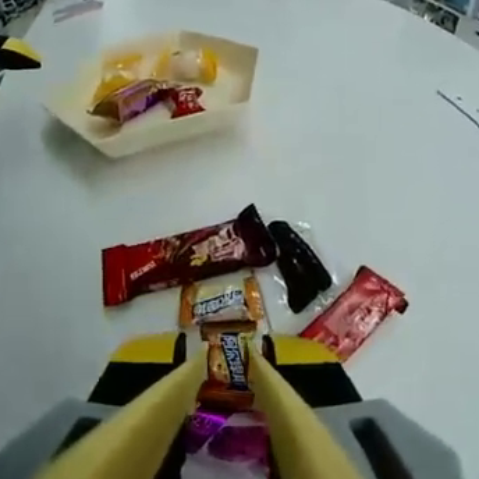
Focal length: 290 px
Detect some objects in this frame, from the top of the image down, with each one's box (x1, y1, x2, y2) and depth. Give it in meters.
- beige paper tray: [46, 31, 258, 157], 0.257 m
- yellow wrapped snack: [153, 47, 219, 84], 0.270 m
- yellow wrapped snack: [92, 53, 142, 106], 0.269 m
- purple wrapped candy: [91, 79, 164, 124], 0.228 m
- dark red snack bar: [102, 205, 276, 306], 0.150 m
- dark red snack bar: [301, 266, 408, 362], 0.135 m
- orange wrapped candy: [178, 273, 265, 327], 0.141 m
- orange wrapped candy: [198, 322, 255, 412], 0.112 m
- purple wrapped candy: [185, 409, 270, 473], 0.095 m

